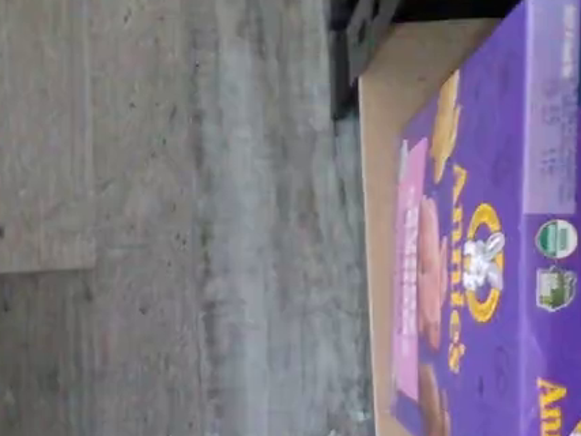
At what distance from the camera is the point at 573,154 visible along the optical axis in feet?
0.691

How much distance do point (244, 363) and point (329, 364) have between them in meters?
0.049

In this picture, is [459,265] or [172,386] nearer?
[459,265]

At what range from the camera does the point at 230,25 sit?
1.603 feet

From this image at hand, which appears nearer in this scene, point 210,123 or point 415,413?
point 415,413

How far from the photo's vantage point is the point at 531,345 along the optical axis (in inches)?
8.15

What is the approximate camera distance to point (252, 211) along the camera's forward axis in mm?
478

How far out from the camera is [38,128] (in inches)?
18.57

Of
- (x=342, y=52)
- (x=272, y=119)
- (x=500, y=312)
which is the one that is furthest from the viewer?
(x=272, y=119)

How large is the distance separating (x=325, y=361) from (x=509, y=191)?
0.886 feet

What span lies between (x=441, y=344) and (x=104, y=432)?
24.4 cm

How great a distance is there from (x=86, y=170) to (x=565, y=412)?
1.093ft

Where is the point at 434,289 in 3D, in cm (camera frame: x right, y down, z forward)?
(5.1, 2.6, 29.6)

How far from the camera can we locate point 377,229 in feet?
1.345

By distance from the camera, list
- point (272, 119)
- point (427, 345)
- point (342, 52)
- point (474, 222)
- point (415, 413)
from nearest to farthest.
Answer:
point (474, 222) → point (427, 345) → point (415, 413) → point (342, 52) → point (272, 119)

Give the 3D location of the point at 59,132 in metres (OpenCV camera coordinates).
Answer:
(-0.134, -0.049, 0.472)

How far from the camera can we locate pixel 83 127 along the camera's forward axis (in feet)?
1.555

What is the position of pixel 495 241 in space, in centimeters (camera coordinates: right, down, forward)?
(5.6, 0.7, 22.9)

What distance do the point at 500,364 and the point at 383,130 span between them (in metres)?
0.211

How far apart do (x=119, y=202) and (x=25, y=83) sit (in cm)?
8.8

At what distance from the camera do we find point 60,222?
0.466 m

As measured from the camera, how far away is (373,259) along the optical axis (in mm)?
411
